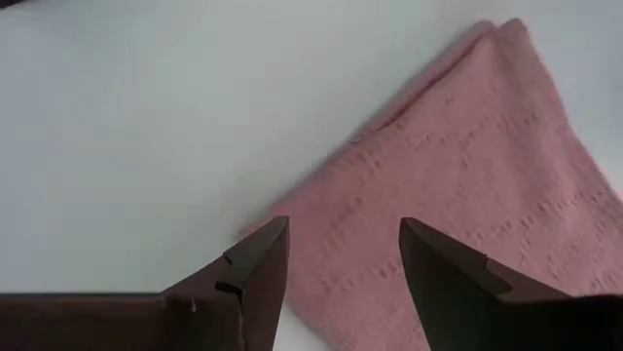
For alignment with the cloth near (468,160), the direction of travel is right.
Depth-wise, along the approach, the cloth lies in front of the fingers by 5 in.
